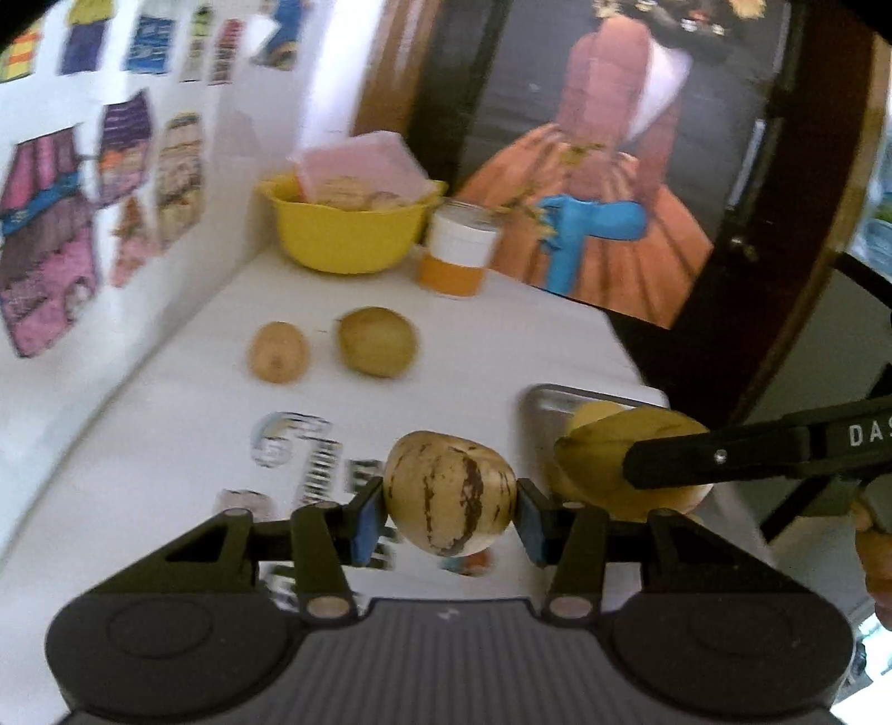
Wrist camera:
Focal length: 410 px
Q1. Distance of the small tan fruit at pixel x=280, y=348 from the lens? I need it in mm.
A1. 273 mm.

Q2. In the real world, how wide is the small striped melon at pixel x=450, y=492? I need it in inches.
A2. 1.8 in.

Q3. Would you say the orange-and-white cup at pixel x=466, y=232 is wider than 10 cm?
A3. No.

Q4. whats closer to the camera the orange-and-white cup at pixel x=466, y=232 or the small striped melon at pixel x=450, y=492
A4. The small striped melon.

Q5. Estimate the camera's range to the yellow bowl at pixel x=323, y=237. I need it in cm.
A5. 39.1 cm.

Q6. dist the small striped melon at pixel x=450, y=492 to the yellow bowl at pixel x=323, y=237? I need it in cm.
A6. 34.8 cm.

